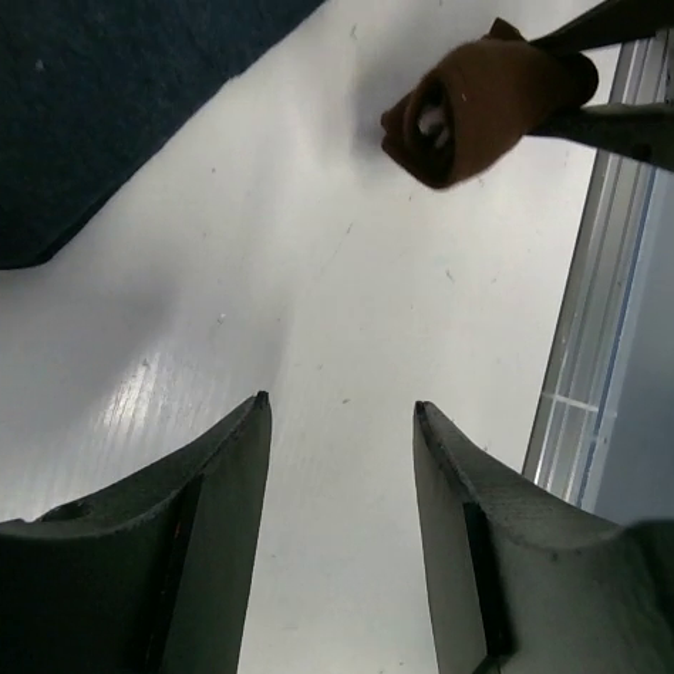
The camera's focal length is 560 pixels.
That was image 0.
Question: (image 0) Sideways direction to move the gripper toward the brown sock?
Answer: right

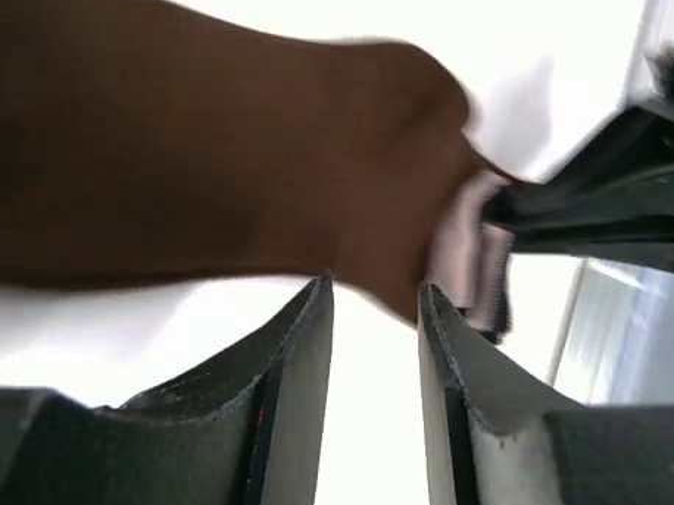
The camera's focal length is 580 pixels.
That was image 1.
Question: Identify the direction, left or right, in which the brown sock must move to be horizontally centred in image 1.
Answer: right

